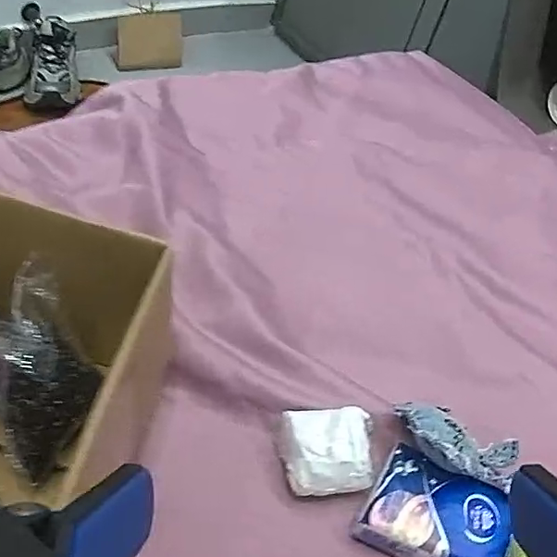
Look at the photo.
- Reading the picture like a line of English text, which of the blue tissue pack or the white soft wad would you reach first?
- The white soft wad
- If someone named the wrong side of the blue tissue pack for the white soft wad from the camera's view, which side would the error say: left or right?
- Right
